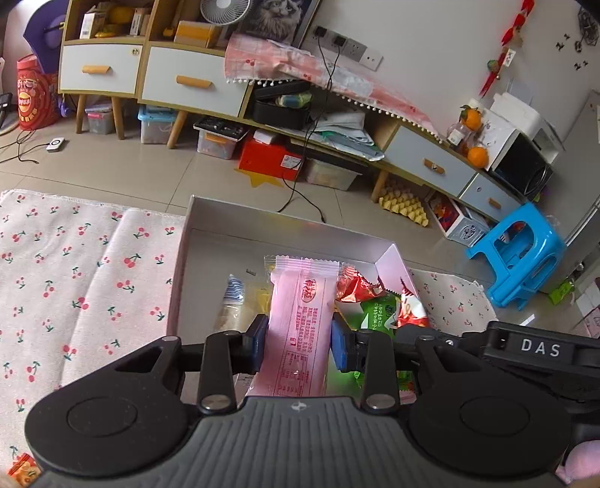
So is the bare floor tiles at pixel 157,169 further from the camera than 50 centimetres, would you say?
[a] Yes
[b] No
[a]
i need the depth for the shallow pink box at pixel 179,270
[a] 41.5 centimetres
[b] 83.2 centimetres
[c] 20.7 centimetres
[c]
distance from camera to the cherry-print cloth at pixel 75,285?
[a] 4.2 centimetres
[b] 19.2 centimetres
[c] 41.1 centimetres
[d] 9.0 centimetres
[b]
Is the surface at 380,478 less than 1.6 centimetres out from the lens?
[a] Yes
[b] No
[b]
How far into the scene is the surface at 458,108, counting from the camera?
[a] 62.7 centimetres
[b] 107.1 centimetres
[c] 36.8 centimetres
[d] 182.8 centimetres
[b]
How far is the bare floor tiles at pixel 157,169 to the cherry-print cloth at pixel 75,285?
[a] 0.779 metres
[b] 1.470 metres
[a]
